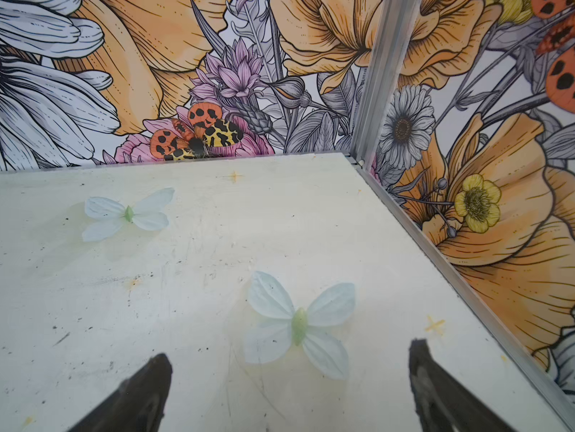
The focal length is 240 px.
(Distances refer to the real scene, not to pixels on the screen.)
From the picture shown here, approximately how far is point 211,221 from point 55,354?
0.170 metres

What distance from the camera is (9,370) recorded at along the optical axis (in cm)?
17.4

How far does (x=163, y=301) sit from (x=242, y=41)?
0.335 meters

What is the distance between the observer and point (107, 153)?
0.396 m

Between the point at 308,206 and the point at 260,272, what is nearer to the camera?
the point at 260,272

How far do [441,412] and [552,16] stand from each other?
0.307 meters

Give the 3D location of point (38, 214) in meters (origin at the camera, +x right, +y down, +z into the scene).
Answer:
(-0.294, -0.001, 0.290)

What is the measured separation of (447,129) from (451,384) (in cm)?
33.0

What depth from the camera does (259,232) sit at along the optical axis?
289 mm

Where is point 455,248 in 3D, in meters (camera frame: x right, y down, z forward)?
(0.225, 0.042, 0.319)

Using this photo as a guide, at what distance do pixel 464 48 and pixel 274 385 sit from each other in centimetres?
38.1

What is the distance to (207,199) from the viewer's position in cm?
32.8

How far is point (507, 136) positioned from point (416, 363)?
272 millimetres

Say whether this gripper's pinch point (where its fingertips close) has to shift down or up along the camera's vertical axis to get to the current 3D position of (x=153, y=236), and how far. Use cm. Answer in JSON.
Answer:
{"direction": "up", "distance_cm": 3.2}

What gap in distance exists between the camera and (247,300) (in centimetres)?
22.3

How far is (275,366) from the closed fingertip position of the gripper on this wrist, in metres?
0.107

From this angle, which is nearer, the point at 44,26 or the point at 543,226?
the point at 543,226

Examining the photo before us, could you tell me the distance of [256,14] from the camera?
0.339 metres

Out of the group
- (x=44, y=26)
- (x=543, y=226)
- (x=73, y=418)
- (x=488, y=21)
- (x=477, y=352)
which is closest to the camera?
(x=73, y=418)

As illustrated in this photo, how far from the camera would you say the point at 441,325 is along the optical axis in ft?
0.698

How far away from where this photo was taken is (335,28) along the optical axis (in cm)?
37.1

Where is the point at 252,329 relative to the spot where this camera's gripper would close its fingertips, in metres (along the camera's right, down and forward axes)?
(-0.030, 0.037, 0.111)

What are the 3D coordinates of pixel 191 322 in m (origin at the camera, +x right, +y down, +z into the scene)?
(-0.083, 0.086, 0.205)

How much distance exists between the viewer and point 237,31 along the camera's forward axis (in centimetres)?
34.5

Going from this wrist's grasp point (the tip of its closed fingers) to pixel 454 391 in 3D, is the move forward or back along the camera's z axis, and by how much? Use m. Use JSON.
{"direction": "back", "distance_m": 0.025}

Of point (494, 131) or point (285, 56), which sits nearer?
point (494, 131)

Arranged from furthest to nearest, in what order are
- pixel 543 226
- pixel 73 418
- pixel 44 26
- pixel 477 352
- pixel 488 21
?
pixel 44 26, pixel 488 21, pixel 543 226, pixel 477 352, pixel 73 418
